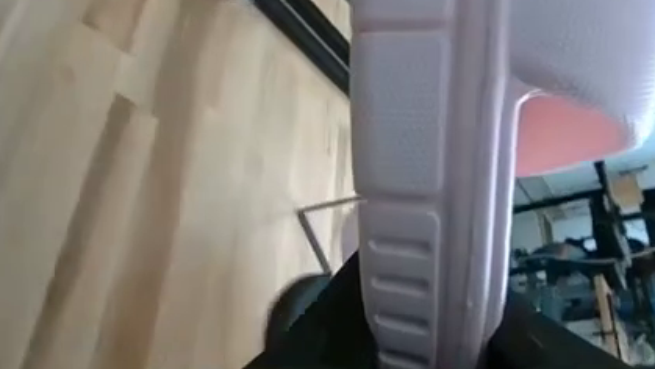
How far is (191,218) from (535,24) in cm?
43.1

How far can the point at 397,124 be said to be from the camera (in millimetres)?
67

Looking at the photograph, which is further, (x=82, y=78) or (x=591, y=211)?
(x=591, y=211)

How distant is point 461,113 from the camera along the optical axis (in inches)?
2.51

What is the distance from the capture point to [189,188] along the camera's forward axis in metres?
0.472

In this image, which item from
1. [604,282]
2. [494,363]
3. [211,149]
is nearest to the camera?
[494,363]

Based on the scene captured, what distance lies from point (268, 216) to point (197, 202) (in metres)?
0.096

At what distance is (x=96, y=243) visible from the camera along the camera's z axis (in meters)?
0.384

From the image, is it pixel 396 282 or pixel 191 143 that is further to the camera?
pixel 191 143

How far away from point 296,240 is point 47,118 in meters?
0.286

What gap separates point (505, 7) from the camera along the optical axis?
6.1cm

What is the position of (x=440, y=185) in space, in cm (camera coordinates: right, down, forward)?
(1.5, 0.0, 6.7)

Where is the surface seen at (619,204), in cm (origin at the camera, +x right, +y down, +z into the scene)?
(196.5, 13.1, 326.4)

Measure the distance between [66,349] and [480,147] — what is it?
362mm

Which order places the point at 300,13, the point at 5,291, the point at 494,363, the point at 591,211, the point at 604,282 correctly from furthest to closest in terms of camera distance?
the point at 591,211, the point at 604,282, the point at 300,13, the point at 5,291, the point at 494,363

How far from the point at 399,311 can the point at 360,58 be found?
0.117 feet

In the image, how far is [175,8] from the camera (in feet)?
1.673

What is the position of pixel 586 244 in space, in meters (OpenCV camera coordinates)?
(1.869, 0.433, 3.518)

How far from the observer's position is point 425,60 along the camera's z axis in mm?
64

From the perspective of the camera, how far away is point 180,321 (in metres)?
0.428

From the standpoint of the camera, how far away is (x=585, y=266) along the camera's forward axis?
129.12 inches

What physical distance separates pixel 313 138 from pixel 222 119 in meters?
0.160

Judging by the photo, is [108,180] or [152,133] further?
[152,133]
